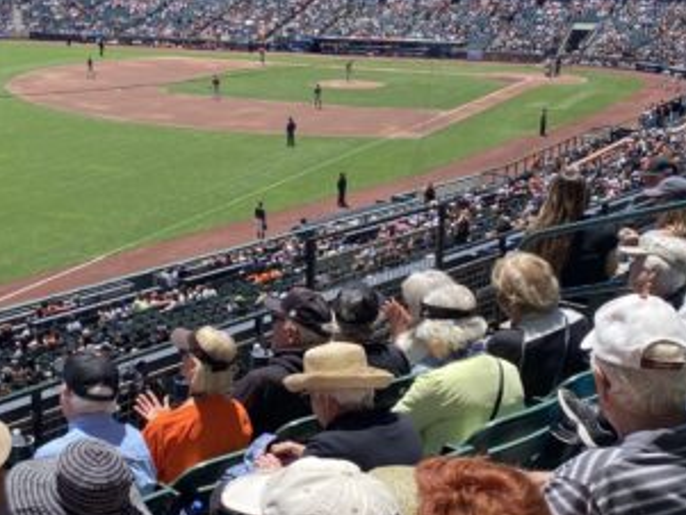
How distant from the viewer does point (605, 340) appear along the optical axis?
4.29m

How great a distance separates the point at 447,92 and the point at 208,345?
50.4 metres

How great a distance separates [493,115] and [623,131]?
1122 centimetres

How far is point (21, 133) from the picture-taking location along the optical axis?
4261 cm

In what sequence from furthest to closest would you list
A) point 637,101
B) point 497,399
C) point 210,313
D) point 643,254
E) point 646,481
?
point 637,101 → point 210,313 → point 643,254 → point 497,399 → point 646,481

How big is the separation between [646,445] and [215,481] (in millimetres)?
2173

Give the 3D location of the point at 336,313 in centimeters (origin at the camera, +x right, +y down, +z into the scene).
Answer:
(-4, 31, 653)

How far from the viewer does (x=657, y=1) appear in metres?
72.7

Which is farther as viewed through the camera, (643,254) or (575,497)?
(643,254)

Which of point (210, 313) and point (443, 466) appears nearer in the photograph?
point (443, 466)

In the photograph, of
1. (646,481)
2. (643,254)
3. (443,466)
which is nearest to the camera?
(443,466)

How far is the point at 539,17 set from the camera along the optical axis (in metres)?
73.8

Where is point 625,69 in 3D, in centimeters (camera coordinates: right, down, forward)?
(1451, -975, 6413)

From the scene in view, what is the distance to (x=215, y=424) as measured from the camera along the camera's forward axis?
609 cm

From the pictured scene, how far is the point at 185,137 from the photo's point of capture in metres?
42.6

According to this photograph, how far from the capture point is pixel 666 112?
41113 mm

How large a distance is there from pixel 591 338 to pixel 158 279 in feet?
42.7

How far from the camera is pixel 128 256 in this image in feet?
86.7

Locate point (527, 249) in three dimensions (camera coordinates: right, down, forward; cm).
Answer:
(133, -5, 890)

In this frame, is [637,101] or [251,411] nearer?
[251,411]

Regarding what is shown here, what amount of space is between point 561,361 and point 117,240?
21962 mm

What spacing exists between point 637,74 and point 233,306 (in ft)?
175

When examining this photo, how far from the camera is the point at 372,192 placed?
1327 inches
